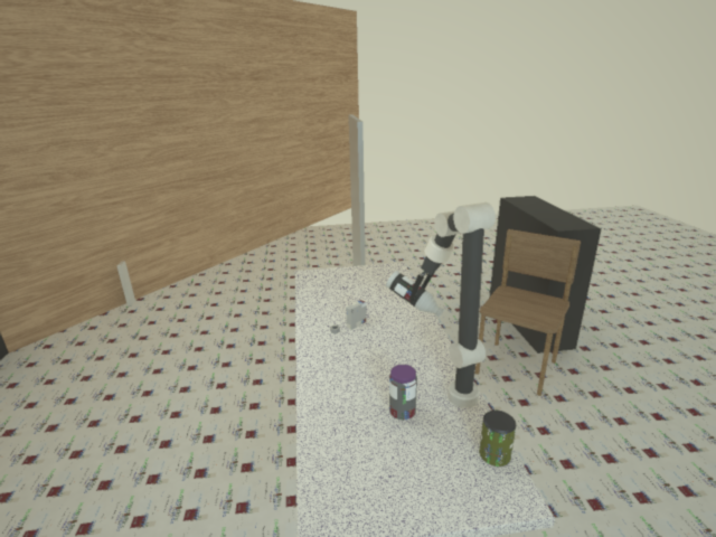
Along the viewing axis, the box at pixel column 356, row 314 lies beyond the jar at pixel column 403, row 392 by 0.46 metres.
Along the viewing axis, the bottle at pixel column 406, row 290 lies beyond the can at pixel column 497, row 437 by 0.39 metres.
Along the viewing axis, the point at column 659, row 453 lies beyond the point at column 451, row 213 by 1.00 metres.
Along the viewing axis, the point at column 356, row 307 lies beyond the point at column 406, row 410 by 0.42 metres.
